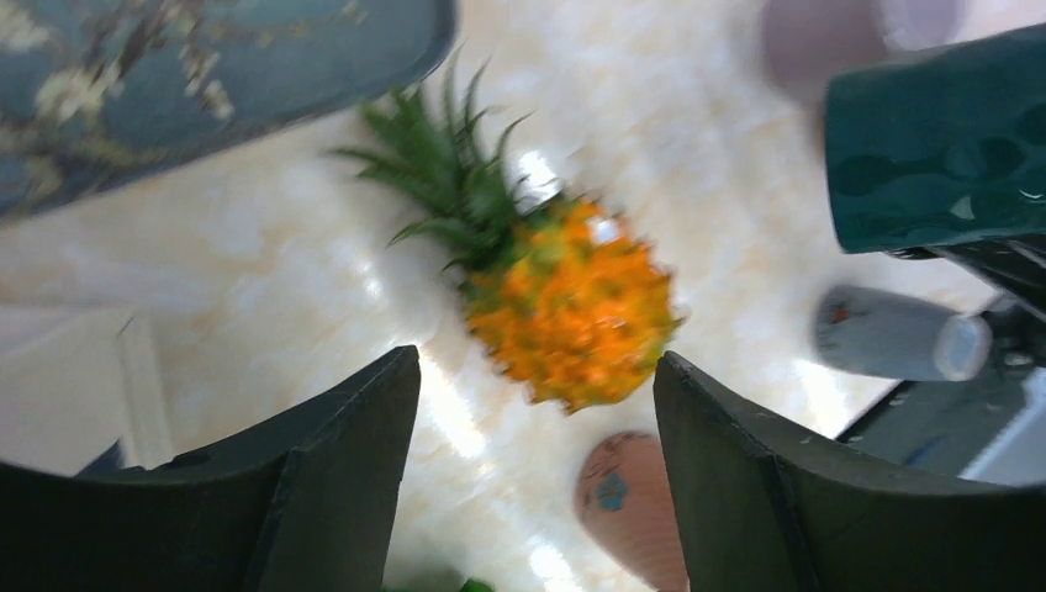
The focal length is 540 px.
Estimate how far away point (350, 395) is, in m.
0.11
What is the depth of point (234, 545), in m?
0.06
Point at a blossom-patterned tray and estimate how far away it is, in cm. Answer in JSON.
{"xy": [147, 80], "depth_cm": 24.4}
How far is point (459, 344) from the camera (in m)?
0.32
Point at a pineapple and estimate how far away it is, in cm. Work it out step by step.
Pixel: (571, 321)
Opposite edges: (390, 95), (640, 384)
Size in the image = √((640 - 390)² + (384 - 95)²) = 382 px
Actual size ≈ 16.9 cm
Depth = focal length × actual size / size in the image = 540 × 16.9 / 382 = 23.9 cm
